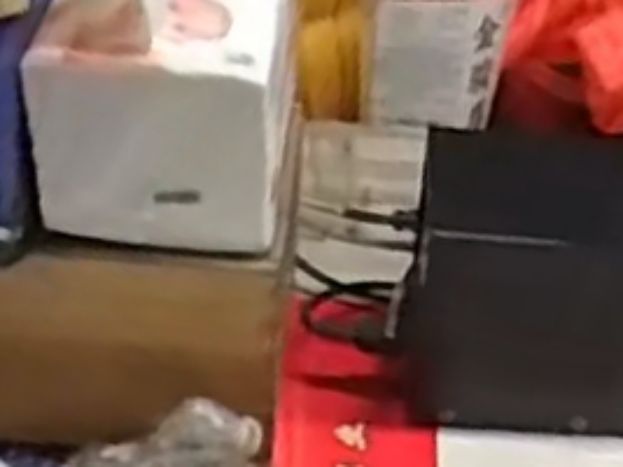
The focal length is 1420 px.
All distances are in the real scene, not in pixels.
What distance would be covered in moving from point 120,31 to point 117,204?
6.5 centimetres

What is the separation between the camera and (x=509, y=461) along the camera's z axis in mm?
611

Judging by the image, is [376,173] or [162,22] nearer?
[162,22]

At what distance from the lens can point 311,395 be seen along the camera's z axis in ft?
2.101

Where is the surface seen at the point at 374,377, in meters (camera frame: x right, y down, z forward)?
(0.029, 0.067, 0.660)

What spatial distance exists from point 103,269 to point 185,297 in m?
0.033

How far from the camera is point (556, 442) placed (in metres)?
0.620

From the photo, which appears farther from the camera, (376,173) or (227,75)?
(376,173)

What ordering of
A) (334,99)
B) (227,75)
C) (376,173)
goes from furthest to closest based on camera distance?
(334,99) > (376,173) > (227,75)

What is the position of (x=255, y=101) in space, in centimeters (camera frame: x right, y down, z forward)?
(-2.0, -4.7, 51.6)

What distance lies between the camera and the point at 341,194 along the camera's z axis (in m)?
0.803

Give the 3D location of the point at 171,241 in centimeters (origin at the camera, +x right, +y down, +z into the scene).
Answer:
(-5.4, 0.3, 55.1)

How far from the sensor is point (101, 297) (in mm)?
565

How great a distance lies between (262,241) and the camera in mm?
552

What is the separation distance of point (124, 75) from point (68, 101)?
24 millimetres

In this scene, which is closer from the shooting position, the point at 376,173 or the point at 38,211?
the point at 38,211

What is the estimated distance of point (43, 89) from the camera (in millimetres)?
515

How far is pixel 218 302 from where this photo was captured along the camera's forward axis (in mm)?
563

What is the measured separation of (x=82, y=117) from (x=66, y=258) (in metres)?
0.064

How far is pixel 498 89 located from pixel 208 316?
0.394m

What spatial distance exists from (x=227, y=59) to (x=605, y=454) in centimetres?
24.5

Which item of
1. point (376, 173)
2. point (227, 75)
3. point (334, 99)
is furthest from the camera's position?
point (334, 99)

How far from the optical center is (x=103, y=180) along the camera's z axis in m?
0.535
